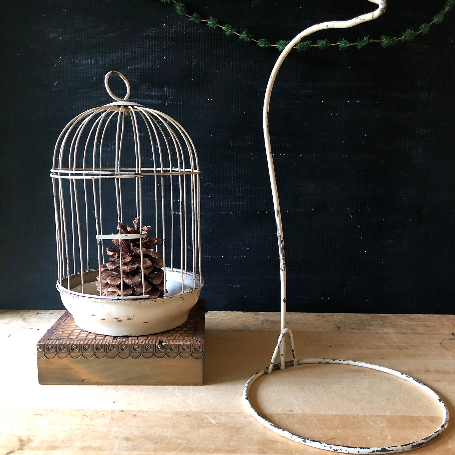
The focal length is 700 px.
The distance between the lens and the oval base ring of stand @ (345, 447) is 67 cm.
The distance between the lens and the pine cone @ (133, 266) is 79 cm.
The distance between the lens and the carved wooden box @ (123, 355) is 77 cm.
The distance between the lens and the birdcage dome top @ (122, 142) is 97 cm.
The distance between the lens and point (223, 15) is 94 cm.
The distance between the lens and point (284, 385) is 78 cm.
